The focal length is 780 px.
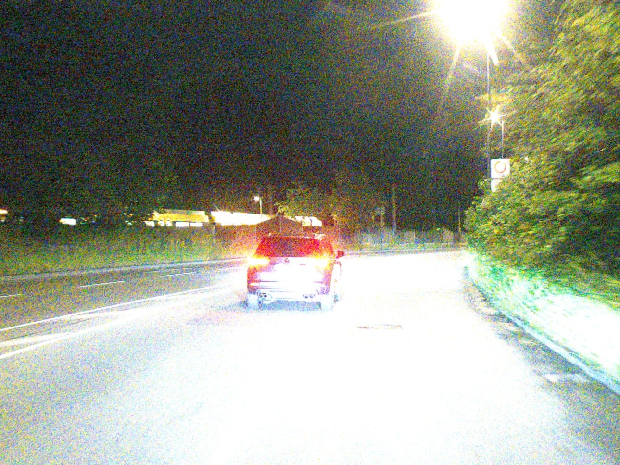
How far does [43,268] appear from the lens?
92.4 ft

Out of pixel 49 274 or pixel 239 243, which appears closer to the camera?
pixel 49 274

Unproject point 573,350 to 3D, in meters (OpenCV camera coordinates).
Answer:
(3.33, 1.42, 9.62)

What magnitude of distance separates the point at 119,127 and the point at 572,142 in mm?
68763

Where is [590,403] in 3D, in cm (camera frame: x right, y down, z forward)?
(267, 155, 724)

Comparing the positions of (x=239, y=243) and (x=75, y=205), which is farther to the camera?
(x=239, y=243)

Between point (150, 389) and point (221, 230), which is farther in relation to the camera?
point (221, 230)

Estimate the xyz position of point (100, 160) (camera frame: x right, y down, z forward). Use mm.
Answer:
(-10331, -3406, 39297)

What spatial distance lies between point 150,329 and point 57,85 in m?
55.5

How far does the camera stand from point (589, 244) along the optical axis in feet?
36.6

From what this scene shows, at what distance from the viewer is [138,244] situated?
39.5 metres

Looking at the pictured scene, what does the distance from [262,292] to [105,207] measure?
20.3 metres

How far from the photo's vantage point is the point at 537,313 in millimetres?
10754

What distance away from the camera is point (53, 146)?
33476 mm

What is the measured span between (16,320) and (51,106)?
169 ft

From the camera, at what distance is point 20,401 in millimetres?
7612

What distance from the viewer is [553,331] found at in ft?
34.8

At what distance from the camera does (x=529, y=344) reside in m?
11.2

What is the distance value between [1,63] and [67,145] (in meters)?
31.1

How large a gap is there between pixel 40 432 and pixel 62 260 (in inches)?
958

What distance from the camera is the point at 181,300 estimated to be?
62.0 feet

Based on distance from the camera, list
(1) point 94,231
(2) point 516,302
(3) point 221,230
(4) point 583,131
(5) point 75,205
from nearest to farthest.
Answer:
(4) point 583,131
(2) point 516,302
(5) point 75,205
(1) point 94,231
(3) point 221,230

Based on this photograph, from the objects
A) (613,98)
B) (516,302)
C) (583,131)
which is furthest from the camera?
(516,302)
